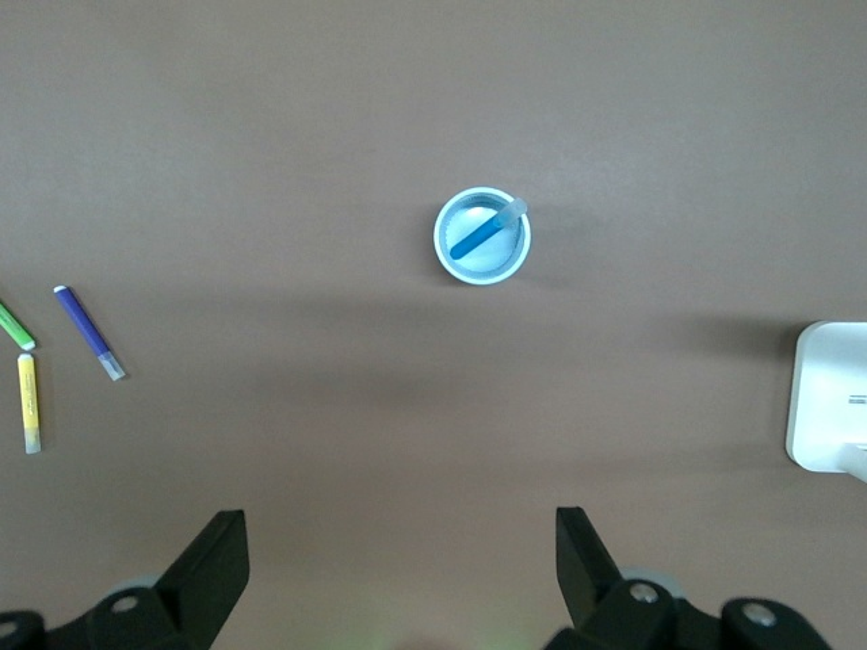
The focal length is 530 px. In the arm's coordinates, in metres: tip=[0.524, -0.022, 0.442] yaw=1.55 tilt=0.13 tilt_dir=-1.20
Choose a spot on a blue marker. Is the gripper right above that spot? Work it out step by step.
Blue marker: at (516, 209)
Spot straight below the gripper: (470, 315)
Error right in the image ~ 0.047 m
Error up in the image ~ 0.112 m
Image right, in the arm's axes = (cos(yaw), sin(yaw)) = (cos(1.55), sin(1.55)) = (0.021, 1.000)
Image up, in the arm's axes = (-sin(yaw), cos(yaw)) = (-1.000, 0.021)
Move = error right * image right + error up * image up = 0.047 * (0.021, 1.000) + 0.112 * (-1.000, 0.021) = (-0.111, 0.049) m
Goal = tip + move = (0.524, -0.022) + (-0.111, 0.049) = (0.413, 0.027) m
Distance to move = sqrt((-0.111)**2 + 0.049**2) = 0.121 m
Lined up (within 0.02 m)? 0.121 >= 0.02, so no
